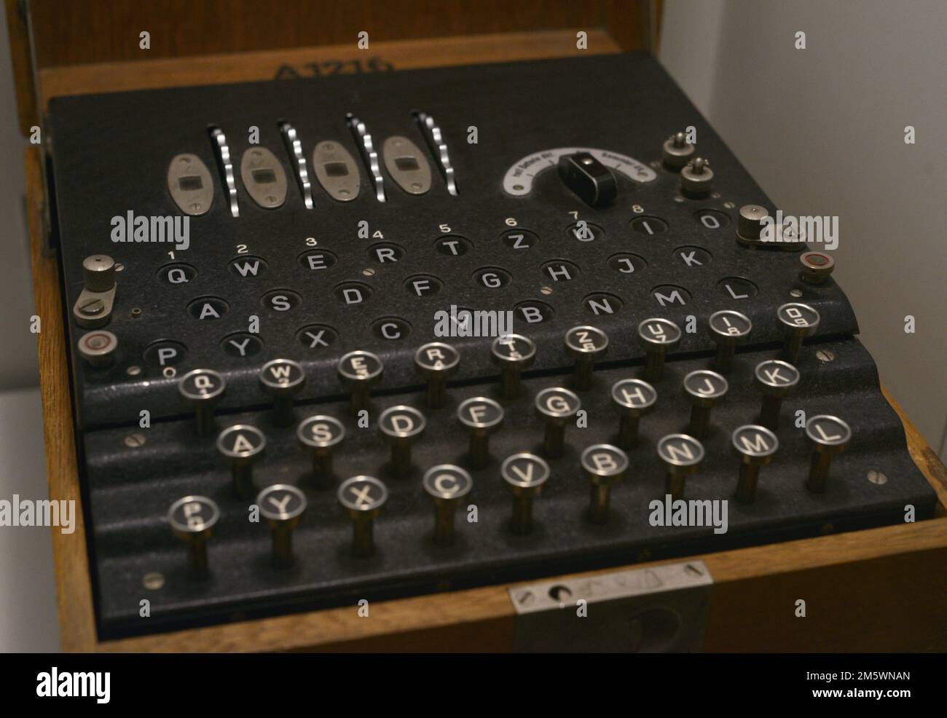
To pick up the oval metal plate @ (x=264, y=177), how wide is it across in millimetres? It's about 16 mm across.
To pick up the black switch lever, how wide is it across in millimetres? It's about 15 mm across.
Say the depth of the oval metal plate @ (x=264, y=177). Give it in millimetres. 749 mm.
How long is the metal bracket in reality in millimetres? I'd guess 59 mm.
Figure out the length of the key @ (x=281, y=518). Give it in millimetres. around 25 mm
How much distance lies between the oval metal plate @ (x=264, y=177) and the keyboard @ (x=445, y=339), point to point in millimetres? The distance is about 118 mm.
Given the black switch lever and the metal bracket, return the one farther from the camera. The black switch lever, it's more distant.
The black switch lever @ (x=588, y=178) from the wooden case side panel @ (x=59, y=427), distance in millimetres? Somewhere around 214 mm.
